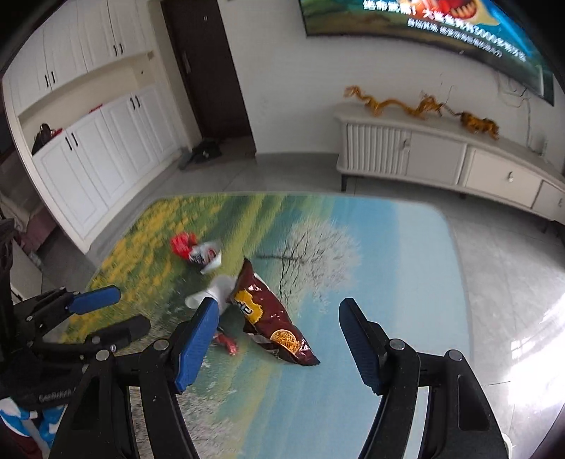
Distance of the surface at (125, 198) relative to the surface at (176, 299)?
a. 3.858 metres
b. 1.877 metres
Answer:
b
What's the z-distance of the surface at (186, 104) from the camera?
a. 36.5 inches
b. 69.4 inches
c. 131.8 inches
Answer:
b
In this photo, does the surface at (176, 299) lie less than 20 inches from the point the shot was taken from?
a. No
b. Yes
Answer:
b
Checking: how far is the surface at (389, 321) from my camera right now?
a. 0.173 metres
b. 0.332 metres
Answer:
a
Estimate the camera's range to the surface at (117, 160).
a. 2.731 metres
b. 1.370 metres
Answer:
b
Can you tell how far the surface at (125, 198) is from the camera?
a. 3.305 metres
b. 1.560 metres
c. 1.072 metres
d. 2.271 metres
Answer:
b
